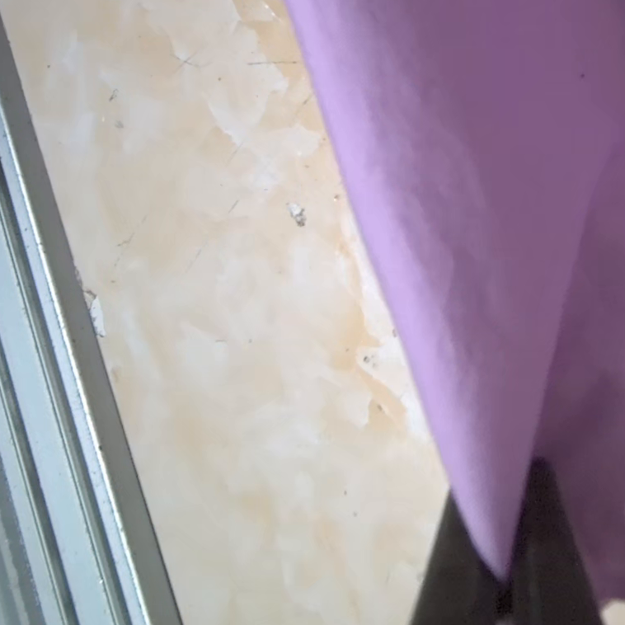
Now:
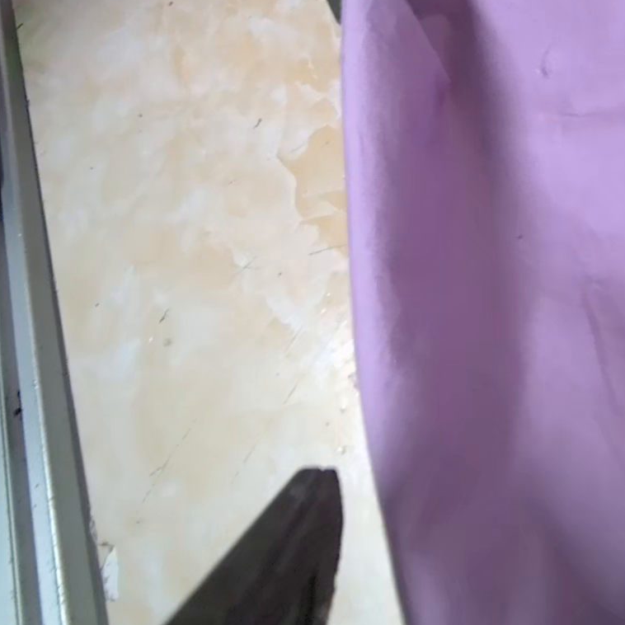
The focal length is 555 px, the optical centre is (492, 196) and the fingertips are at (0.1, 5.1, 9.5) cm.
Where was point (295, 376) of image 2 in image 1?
[238, 190]
